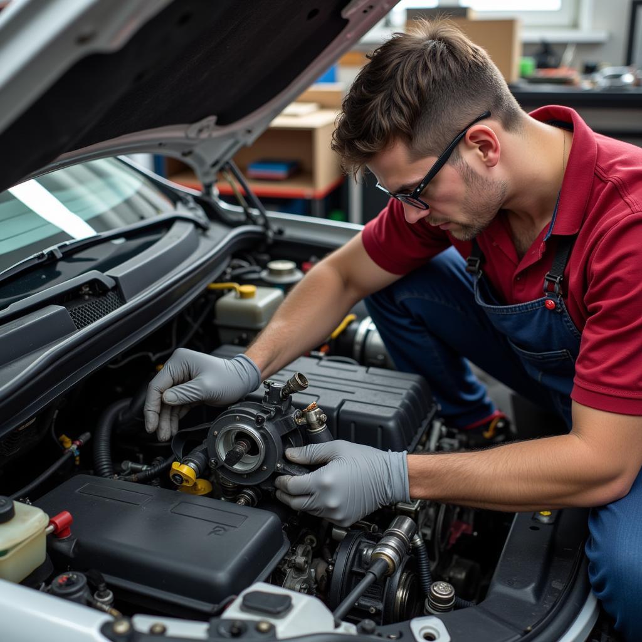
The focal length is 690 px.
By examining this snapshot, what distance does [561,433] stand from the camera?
5.57 feet

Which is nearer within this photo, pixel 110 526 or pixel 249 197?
pixel 110 526

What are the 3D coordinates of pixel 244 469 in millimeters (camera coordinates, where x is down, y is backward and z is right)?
(244, -1135, -126)

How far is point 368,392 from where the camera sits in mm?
1362

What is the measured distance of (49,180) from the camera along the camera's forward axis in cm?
153

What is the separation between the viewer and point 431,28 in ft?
4.37

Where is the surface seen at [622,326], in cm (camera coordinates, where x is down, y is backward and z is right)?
(1, -111, 48)

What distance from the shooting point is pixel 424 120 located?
3.98 ft

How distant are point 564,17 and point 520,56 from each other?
652 mm

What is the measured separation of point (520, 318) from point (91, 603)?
37.1 inches

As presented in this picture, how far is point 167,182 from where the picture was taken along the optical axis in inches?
77.8

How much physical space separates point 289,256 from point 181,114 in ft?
2.40

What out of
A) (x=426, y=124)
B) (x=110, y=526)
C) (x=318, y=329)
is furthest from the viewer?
(x=318, y=329)

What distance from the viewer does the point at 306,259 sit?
206 centimetres

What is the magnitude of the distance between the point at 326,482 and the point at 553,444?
0.37 metres

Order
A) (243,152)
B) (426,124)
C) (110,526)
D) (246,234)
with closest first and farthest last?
(110,526), (426,124), (246,234), (243,152)

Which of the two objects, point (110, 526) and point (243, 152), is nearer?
point (110, 526)

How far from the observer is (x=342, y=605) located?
36.0 inches

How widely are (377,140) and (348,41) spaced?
334 mm

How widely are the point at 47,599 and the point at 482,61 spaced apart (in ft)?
3.67

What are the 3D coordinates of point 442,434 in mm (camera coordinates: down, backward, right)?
(247, -1512, 266)

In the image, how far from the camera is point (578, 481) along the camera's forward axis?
110cm

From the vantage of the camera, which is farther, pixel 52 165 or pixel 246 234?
pixel 246 234
